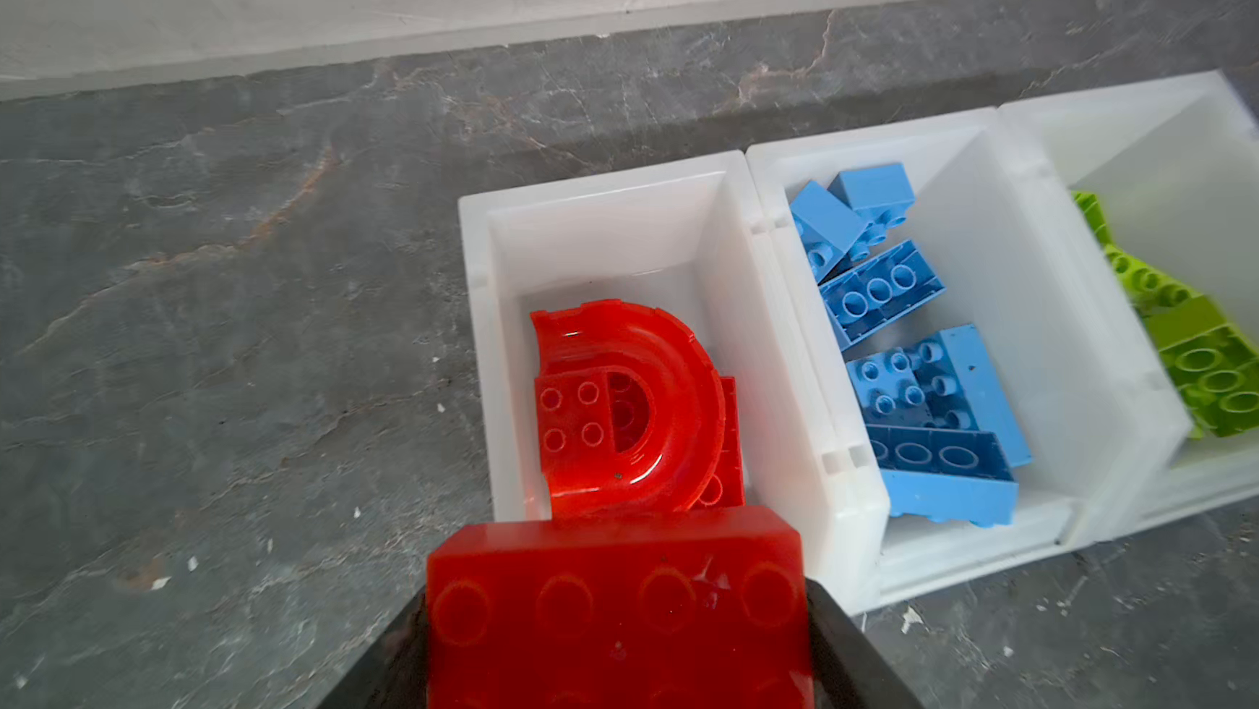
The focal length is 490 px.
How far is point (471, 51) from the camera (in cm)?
31.7
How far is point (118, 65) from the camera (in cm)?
30.7
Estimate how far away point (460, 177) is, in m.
0.288
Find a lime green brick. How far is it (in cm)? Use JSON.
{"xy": [1197, 351], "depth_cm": 21.6}
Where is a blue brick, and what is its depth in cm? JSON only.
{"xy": [970, 490], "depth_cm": 18.6}
